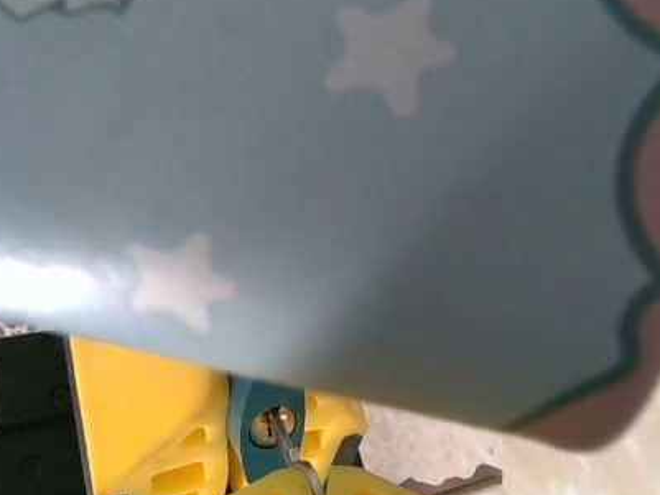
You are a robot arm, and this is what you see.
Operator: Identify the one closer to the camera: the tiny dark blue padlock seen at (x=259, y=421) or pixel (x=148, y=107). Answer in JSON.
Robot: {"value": "pixel (x=148, y=107)"}
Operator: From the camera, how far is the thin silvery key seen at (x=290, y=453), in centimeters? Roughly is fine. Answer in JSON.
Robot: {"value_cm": 12}
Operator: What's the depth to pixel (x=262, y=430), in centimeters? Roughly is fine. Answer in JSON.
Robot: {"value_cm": 12}
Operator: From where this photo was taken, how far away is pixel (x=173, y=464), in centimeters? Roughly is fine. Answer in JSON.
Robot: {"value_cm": 11}
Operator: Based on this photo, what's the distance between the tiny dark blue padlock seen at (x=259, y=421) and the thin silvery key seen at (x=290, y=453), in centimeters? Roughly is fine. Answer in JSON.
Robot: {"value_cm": 1}
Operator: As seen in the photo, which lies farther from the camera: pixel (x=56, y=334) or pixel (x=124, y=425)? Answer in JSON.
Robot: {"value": "pixel (x=56, y=334)"}
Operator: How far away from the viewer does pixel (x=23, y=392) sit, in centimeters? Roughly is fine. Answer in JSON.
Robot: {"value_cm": 17}
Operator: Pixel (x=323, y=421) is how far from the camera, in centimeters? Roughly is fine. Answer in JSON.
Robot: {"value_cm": 13}
